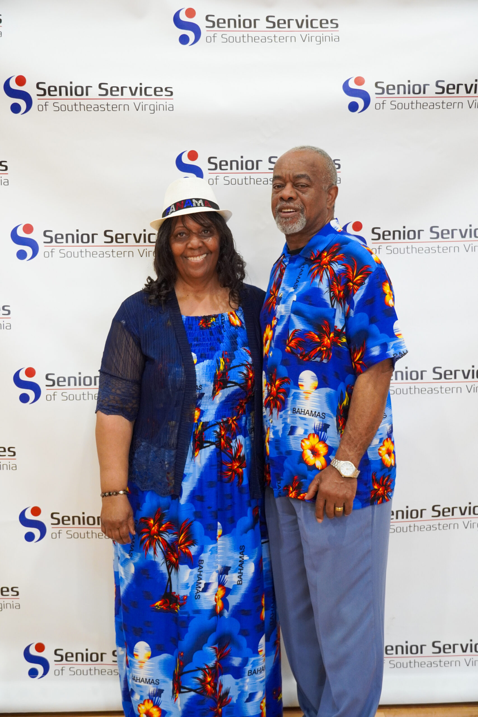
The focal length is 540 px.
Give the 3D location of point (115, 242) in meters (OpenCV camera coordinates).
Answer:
(-0.50, -0.47, 2.18)

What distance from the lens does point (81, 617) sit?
2.28m

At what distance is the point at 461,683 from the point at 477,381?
1.29 metres

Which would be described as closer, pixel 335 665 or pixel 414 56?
pixel 335 665

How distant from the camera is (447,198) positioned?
2.17 meters

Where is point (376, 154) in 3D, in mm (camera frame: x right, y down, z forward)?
(556, -824, 2160)

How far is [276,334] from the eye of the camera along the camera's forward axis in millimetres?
1650

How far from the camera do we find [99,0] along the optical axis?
6.85ft

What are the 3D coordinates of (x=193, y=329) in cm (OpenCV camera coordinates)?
(-15, -10, 174)

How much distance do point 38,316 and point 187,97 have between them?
1.06m

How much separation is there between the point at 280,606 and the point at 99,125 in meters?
1.92

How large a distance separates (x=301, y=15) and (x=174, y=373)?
1.51m

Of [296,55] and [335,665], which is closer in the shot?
[335,665]

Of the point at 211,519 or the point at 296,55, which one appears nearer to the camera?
the point at 211,519

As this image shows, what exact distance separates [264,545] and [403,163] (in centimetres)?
157

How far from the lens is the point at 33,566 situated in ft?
7.43

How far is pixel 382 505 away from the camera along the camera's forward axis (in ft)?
5.41

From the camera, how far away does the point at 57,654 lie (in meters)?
2.29

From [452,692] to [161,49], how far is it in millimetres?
2913

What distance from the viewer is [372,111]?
7.03ft

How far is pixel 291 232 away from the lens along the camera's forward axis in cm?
165
